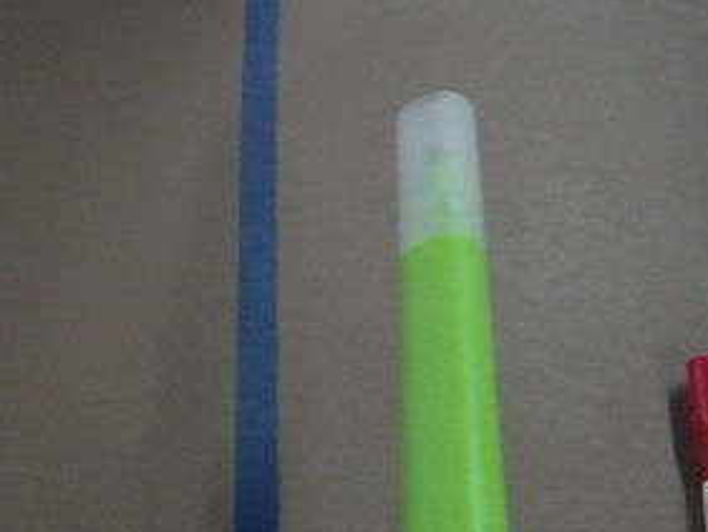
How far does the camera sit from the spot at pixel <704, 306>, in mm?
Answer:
I'd estimate 313 mm.
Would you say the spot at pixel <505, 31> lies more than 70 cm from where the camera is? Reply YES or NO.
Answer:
NO
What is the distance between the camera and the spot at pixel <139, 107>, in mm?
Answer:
326 mm.
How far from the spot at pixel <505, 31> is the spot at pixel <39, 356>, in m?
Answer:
About 0.167 m, straight-line.
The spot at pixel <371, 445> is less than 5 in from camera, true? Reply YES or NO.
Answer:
NO
